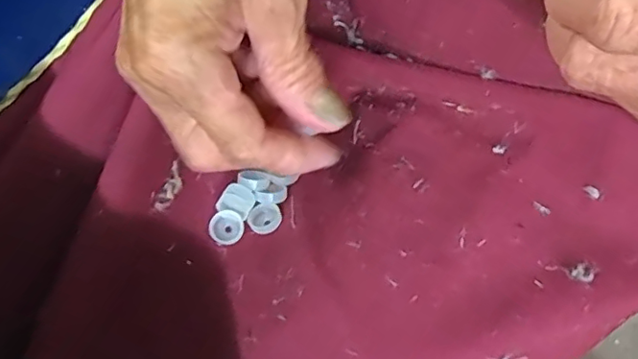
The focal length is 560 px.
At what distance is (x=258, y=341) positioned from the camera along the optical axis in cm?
23.4

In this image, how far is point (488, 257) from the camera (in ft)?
0.760

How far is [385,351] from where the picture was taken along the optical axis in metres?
0.218

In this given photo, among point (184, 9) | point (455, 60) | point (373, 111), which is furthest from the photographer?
point (373, 111)

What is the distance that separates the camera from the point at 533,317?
0.724 feet

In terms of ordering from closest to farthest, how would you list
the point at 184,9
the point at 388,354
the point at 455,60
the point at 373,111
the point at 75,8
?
the point at 184,9
the point at 388,354
the point at 455,60
the point at 373,111
the point at 75,8

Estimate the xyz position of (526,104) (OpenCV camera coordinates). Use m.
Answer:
(0.085, -0.031, 0.233)

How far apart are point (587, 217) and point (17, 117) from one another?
0.267 meters

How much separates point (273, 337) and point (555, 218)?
0.417 feet

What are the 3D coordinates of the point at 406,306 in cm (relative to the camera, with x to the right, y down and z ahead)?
(3.4, 5.0, 22.4)

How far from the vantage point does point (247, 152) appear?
0.664ft

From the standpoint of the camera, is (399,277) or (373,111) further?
(373,111)

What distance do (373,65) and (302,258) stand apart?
3.66 inches

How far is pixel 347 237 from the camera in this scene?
0.242 meters

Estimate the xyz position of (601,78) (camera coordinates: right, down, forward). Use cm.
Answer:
(7.5, -2.7, 15.1)

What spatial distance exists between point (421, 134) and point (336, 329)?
94mm

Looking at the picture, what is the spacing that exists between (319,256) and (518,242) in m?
0.083

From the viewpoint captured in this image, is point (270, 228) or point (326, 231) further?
point (270, 228)

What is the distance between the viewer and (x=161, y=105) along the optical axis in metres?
0.207

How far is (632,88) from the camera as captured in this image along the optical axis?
0.149m

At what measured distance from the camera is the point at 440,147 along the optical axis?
0.828 ft

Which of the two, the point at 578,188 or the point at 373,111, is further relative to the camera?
the point at 373,111

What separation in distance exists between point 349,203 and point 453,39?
0.083 metres
